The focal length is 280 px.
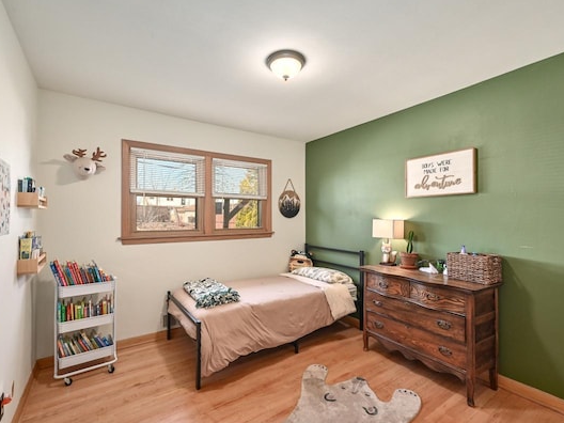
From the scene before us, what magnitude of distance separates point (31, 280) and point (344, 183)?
3530 millimetres

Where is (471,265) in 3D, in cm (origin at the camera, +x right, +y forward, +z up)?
(155, 233, -44)

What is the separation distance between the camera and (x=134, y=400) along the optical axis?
2.13 m

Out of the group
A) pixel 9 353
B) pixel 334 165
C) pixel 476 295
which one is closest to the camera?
pixel 9 353

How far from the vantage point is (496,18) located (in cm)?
175

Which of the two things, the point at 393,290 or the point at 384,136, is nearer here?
the point at 393,290

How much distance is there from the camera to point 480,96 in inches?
101

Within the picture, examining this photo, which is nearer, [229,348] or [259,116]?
[229,348]

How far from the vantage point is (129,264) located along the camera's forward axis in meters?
3.03

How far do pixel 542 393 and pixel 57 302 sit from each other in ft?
12.9

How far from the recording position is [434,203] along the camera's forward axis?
2.89m

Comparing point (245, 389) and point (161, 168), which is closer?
point (245, 389)

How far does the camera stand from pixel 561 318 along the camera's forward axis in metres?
2.12

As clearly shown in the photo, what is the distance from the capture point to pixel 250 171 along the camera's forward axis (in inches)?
159

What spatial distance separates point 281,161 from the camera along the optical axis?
4.29 m

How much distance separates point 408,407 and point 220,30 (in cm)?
295

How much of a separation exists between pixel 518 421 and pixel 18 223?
12.4 ft

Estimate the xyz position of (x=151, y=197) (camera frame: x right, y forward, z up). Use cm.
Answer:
(-155, 329, 17)

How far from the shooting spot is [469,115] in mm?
2642

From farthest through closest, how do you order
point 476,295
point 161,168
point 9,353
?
point 161,168 → point 476,295 → point 9,353

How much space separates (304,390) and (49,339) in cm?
241

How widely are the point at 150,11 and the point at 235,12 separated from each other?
51 cm

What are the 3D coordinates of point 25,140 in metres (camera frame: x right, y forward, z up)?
(-1.99, 2.14, 0.55)
